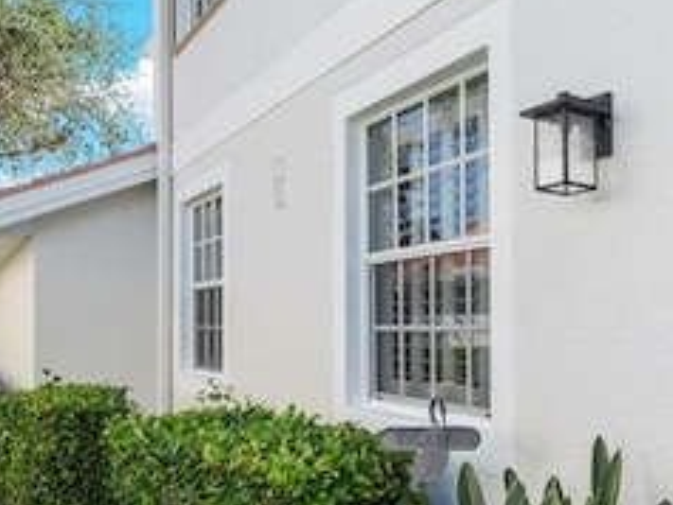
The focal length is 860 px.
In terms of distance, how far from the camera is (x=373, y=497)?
3.50m

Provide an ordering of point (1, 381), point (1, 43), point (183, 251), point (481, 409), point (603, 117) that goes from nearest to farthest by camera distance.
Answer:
1. point (603, 117)
2. point (481, 409)
3. point (183, 251)
4. point (1, 381)
5. point (1, 43)

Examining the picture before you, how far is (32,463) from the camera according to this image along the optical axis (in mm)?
6989

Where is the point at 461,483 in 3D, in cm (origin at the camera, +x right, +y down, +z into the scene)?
(46, 84, 308)

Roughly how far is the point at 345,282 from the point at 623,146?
256cm

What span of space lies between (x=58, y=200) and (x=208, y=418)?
5867mm

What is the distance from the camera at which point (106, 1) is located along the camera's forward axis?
1766 cm

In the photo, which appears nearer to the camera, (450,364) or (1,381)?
(450,364)

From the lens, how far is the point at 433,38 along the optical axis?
14.4 ft

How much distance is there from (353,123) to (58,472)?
346 centimetres

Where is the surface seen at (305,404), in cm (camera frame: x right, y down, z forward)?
(-17, 101, 588)

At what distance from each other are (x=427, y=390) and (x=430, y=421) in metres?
0.48

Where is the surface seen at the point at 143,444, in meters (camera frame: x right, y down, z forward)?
(-0.93, 0.99, 4.71)

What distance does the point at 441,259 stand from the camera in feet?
15.0

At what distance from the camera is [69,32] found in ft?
55.8

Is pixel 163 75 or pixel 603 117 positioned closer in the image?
pixel 603 117

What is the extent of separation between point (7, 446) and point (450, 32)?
5414 mm

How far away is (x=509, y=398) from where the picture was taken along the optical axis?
362 centimetres

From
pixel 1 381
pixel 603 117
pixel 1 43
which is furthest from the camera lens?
pixel 1 43

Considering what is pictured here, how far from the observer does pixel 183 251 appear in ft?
30.3

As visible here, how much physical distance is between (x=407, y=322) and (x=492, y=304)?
1179 millimetres

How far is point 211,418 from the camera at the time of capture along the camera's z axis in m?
4.85
